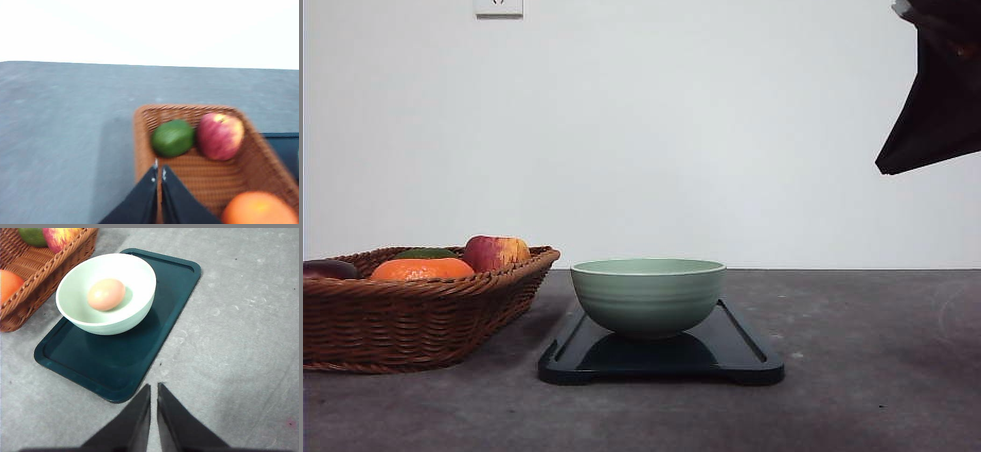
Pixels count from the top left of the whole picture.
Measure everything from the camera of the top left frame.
**Question:** Is the camera closer to the point at (55,57) than to the point at (96,143)?
**Answer:** Nope.

**Question:** Is the camera closer to the basket at (208,168) than to the point at (269,135)?
**Answer:** Yep.

**Question:** Is the camera closer to the point at (273,127) than to the point at (208,16)?
**Answer:** Yep.

**Question:** Is the camera closer to the point at (207,106) than to the point at (212,25)?
**Answer:** Yep.

**Question:** Estimate the distance that separates the basket at (208,168) and the point at (208,16).
**Answer:** 18.2 inches.

